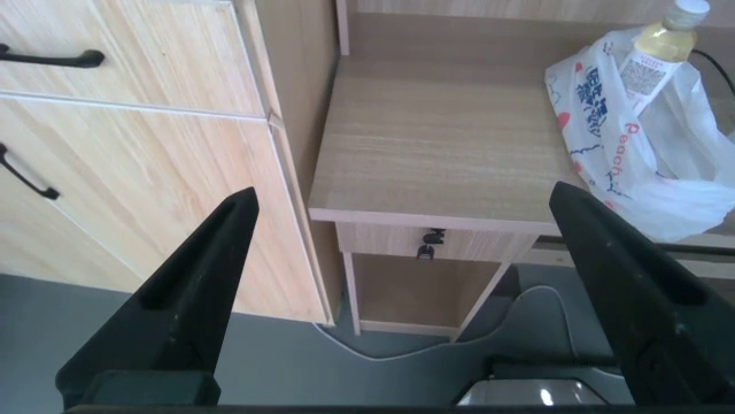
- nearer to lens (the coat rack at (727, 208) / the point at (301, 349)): no coat rack visible
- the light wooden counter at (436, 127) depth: 0.577 m
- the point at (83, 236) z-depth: 0.800 m
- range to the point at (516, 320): 1.131 m
